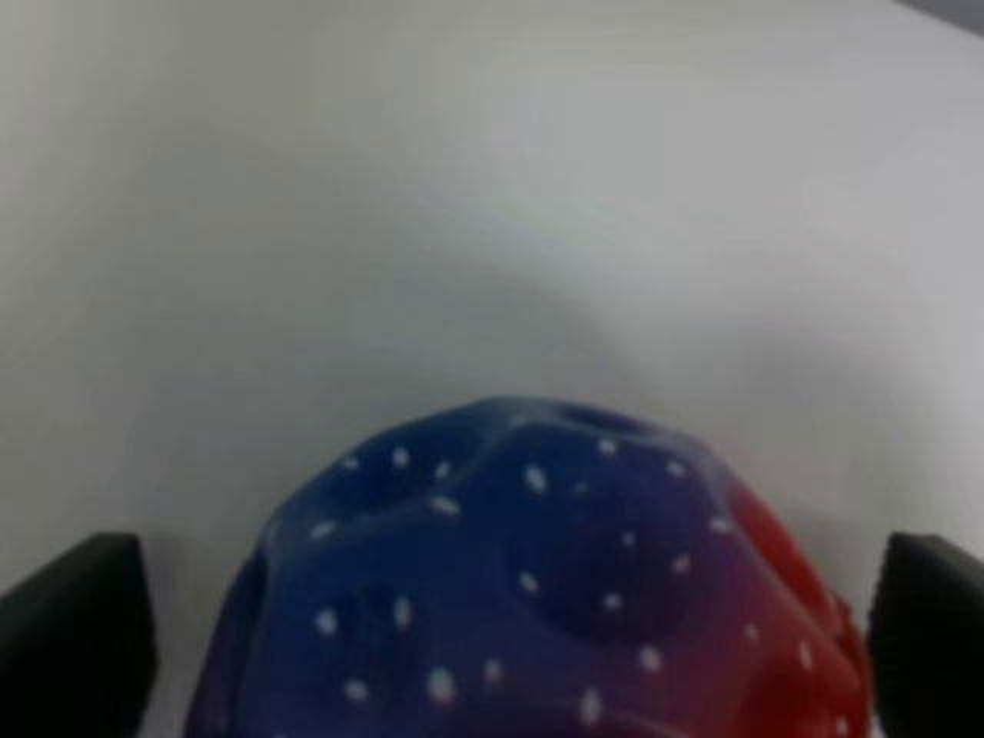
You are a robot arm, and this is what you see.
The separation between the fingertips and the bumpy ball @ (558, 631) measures 34 mm.
